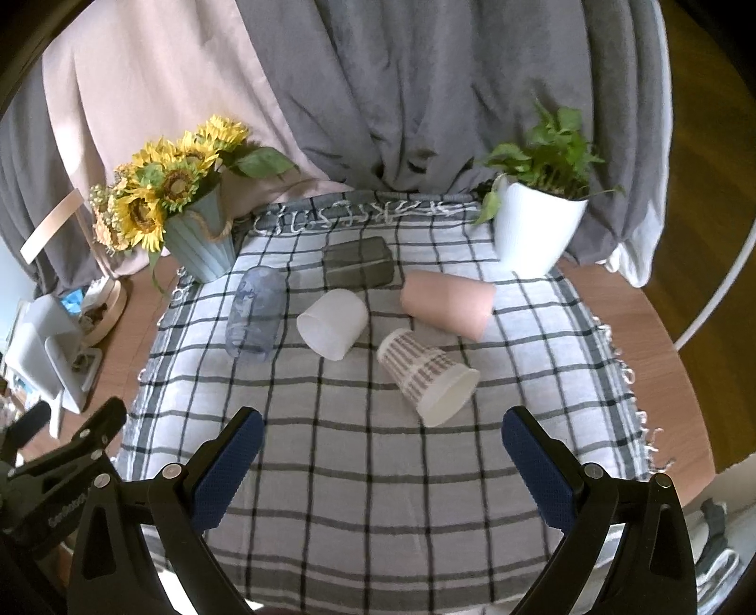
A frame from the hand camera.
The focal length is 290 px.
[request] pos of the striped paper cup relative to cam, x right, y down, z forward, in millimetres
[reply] (40, 45, 260)
